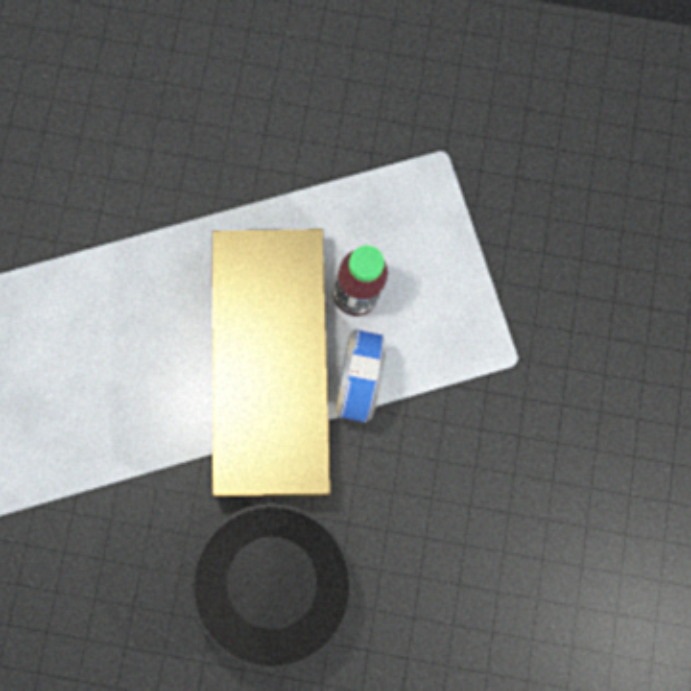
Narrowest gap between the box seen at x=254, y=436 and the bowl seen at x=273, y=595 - 0.9 cm
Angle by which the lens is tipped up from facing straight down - 11 degrees
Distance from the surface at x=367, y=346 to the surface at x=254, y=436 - 13.4 cm
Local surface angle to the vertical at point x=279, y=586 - 90 degrees
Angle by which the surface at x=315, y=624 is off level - 56 degrees
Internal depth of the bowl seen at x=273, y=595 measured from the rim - 4.8 cm
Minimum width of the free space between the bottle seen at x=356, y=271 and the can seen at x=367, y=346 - 2.3 cm
